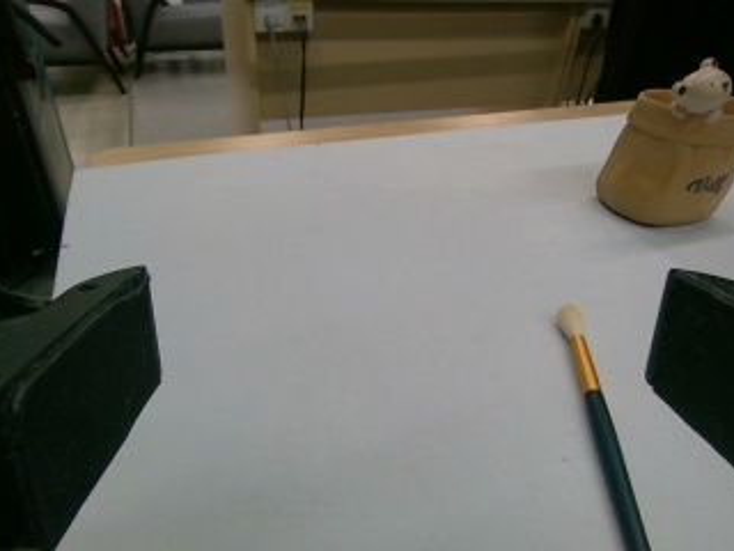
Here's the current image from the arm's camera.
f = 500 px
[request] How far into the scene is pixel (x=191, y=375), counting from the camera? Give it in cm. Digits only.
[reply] 21.2
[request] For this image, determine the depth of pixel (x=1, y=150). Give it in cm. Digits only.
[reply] 113.4
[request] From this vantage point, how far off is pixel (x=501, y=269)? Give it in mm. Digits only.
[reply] 296
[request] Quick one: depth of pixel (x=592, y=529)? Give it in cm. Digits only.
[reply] 16.6
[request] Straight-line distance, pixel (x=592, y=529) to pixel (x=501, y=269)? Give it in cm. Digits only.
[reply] 15.6
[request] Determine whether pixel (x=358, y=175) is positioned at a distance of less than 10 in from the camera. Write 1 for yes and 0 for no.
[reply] 0
